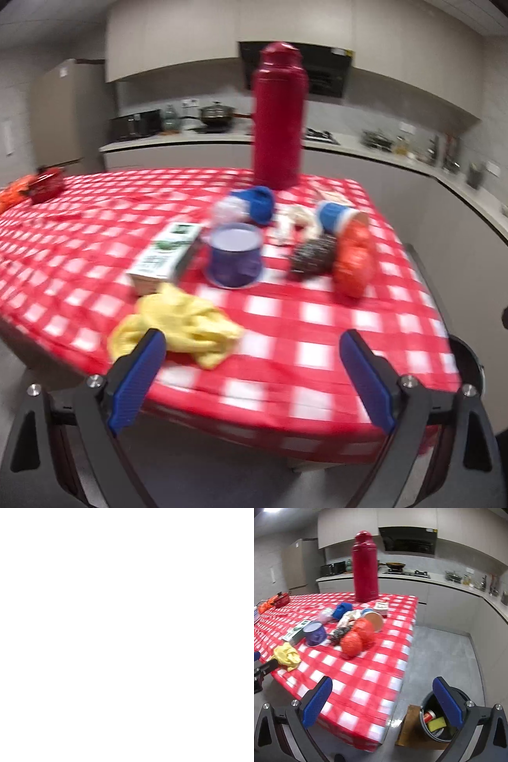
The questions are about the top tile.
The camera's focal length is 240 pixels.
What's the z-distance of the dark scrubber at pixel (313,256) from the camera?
Somewhere near 0.301 m.

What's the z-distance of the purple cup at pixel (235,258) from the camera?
Somewhere near 0.275 m.

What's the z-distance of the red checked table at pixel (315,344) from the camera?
Somewhere near 0.227 m.

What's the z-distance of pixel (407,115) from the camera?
Somewhere near 1.653 m.

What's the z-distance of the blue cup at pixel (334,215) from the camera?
Somewhere near 0.361 m.

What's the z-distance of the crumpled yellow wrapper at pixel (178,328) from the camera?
Somewhere near 0.203 m.

